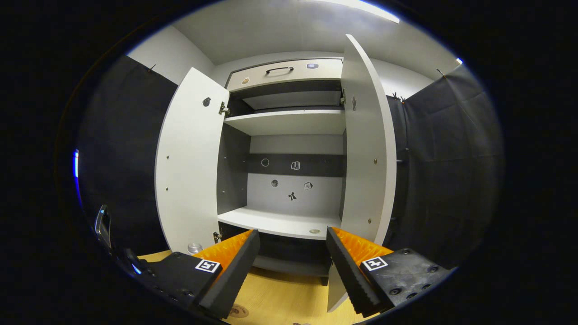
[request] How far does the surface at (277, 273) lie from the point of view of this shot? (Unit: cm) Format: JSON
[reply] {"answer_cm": 51.5}
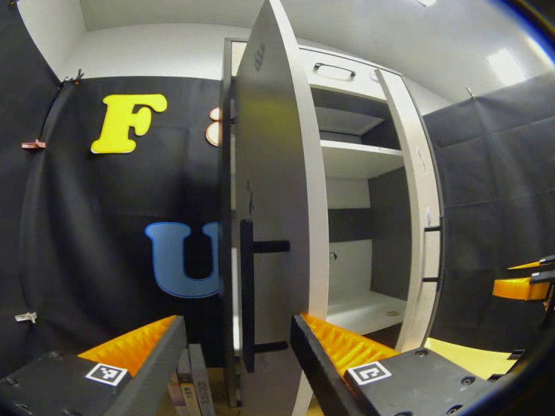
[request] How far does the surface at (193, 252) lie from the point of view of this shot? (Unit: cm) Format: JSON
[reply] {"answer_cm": 78.5}
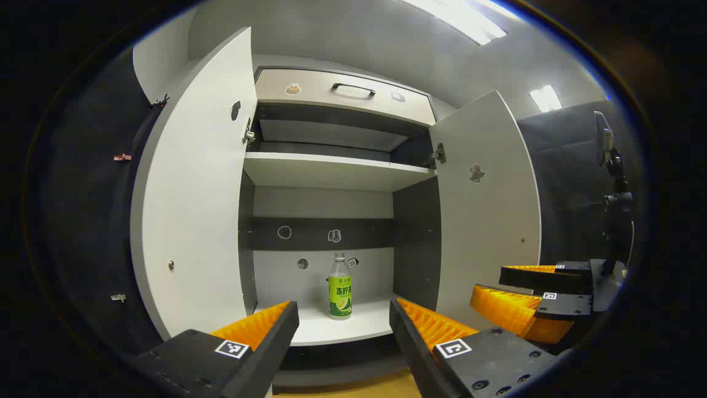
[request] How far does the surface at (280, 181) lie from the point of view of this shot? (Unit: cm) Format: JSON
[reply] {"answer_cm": 56.0}
